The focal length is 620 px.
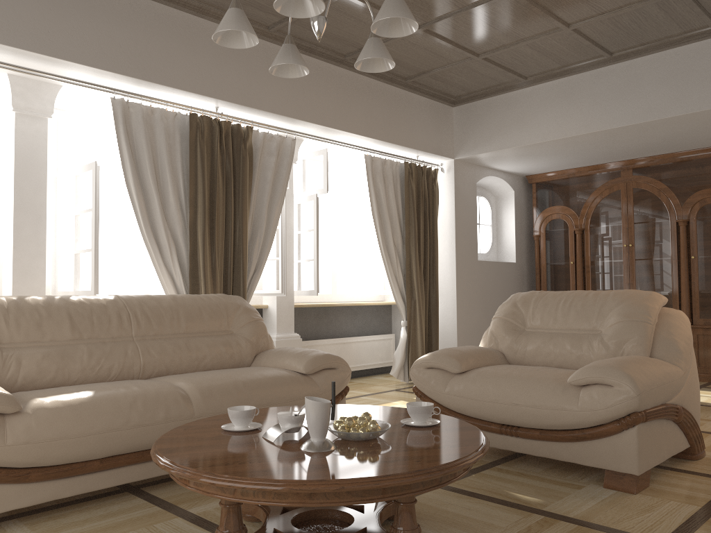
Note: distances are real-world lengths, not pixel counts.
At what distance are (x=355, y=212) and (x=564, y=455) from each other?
431 centimetres

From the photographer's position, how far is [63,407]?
248 cm

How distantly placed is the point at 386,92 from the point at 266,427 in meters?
4.16

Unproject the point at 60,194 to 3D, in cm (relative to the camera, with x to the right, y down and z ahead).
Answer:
(-218, -53, 455)

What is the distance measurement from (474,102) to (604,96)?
136cm

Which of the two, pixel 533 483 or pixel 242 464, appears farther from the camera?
pixel 533 483

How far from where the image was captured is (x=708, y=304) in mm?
6060

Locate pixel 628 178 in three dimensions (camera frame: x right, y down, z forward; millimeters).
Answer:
(2934, -953, 6629)

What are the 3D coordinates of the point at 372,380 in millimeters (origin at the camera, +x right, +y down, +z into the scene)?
(175, 1173, 6324)

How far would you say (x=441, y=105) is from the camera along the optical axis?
636cm

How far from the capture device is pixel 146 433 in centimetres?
267

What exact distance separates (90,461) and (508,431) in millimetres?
1955

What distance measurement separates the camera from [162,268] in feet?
14.0

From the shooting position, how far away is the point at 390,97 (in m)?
5.80

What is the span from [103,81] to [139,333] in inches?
71.1

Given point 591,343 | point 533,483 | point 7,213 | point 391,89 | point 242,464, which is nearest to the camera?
point 242,464

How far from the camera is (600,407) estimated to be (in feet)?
9.07

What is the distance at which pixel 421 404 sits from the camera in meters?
2.38

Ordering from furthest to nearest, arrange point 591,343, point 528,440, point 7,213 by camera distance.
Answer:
point 7,213, point 591,343, point 528,440

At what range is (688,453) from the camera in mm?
3228

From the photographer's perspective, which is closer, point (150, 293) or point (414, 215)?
point (150, 293)

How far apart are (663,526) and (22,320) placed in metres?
2.91

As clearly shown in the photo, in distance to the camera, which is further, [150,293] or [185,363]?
[150,293]
